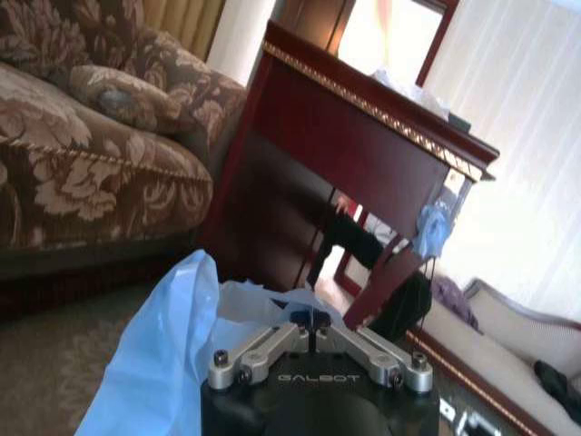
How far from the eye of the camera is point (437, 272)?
2.654 m

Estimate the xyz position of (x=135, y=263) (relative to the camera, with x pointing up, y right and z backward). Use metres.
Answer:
(-0.111, -0.561, -1.034)

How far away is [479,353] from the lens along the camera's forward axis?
203.6 cm

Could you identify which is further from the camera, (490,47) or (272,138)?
(490,47)

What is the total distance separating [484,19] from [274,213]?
2.660m

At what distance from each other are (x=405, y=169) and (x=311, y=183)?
664 millimetres

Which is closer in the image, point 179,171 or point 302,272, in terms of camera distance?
point 179,171

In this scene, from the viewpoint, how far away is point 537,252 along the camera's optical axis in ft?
7.915

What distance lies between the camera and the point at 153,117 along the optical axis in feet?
3.484

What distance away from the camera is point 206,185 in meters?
1.150

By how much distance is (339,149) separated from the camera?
581 mm

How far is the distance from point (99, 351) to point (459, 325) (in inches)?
86.47

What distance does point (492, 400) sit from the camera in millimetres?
1971

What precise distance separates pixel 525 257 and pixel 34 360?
308.5 cm

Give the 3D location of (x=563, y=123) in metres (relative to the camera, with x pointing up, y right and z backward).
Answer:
(0.581, 2.110, -2.326)

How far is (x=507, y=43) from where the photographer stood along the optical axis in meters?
2.467

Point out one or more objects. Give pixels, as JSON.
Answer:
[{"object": "bag", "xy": [164, 364]}]

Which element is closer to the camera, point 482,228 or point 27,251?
point 27,251
